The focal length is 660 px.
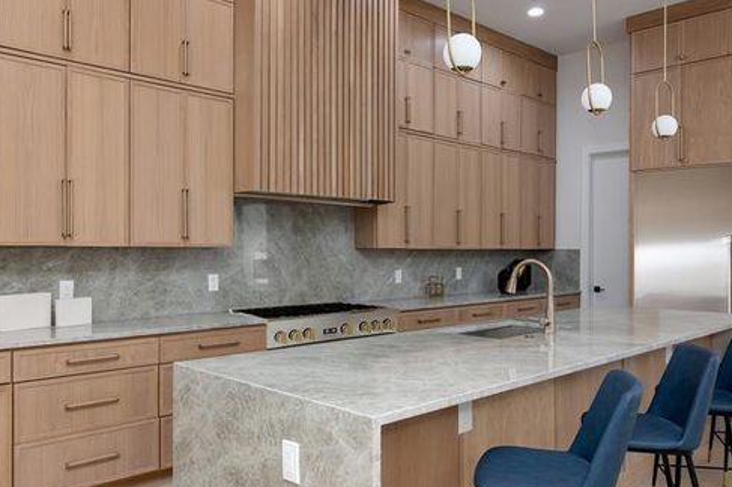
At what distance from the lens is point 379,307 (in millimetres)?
4876

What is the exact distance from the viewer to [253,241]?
4669 mm

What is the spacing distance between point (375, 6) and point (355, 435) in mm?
3769

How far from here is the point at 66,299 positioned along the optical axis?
364 centimetres

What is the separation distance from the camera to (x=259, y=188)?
412 cm

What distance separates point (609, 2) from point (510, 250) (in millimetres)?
2493

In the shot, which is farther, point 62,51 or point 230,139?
point 230,139

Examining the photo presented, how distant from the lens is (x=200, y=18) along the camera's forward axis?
158 inches

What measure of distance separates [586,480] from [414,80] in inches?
165

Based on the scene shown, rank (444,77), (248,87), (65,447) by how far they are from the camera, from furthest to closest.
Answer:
1. (444,77)
2. (248,87)
3. (65,447)

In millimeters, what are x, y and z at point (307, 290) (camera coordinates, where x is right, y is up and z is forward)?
(-436, -359, 4977)

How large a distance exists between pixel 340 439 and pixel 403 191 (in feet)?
12.3

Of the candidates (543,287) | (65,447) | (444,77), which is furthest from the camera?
(543,287)

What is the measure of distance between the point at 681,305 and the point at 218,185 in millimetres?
3825

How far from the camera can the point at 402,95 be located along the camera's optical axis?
5.34m

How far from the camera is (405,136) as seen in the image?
536cm

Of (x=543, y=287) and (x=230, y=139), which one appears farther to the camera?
(x=543, y=287)

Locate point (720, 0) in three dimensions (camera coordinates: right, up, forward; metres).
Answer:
(2.81, 1.92, 5.19)

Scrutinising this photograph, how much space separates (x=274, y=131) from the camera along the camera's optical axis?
4.17m

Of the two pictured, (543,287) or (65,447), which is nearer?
(65,447)

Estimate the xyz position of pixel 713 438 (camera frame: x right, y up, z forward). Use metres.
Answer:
(2.00, -1.12, 3.71)

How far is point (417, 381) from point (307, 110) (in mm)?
2668

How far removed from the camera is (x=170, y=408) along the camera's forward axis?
3620mm
